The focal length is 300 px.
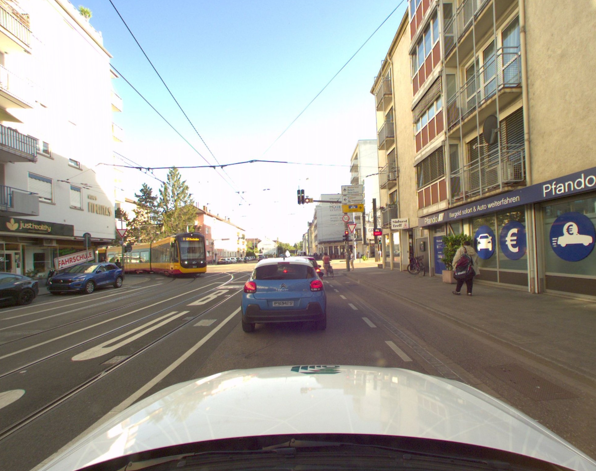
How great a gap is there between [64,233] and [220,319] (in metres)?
18.2

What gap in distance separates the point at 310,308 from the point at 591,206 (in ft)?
36.0

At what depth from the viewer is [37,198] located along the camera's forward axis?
641 inches

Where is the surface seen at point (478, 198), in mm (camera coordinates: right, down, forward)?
(5936, -1193, 9537)

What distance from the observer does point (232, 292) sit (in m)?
12.4

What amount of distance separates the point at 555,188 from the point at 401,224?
10.7 metres

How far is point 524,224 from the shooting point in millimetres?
8377

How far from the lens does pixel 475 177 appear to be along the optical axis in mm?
9719

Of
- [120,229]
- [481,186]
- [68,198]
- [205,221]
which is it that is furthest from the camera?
[205,221]

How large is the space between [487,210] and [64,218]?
23452mm

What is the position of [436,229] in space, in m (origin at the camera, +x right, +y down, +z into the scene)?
(6.88, -0.29, 14.44)

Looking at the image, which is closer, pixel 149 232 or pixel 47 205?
pixel 47 205

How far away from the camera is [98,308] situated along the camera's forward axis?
10.1 m

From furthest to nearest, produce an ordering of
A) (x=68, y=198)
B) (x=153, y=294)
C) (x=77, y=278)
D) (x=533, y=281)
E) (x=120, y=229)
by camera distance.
(x=120, y=229)
(x=68, y=198)
(x=77, y=278)
(x=153, y=294)
(x=533, y=281)

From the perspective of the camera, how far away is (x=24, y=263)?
18.8 meters

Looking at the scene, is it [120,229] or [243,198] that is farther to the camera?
[120,229]

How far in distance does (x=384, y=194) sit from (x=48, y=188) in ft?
71.3

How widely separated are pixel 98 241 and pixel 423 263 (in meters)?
22.9

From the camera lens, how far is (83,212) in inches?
854

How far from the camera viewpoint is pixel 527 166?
8.09 metres

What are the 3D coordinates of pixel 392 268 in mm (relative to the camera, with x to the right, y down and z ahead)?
(6782, 2292, 20672)

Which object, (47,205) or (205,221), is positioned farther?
(205,221)

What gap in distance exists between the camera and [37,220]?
17.9 metres
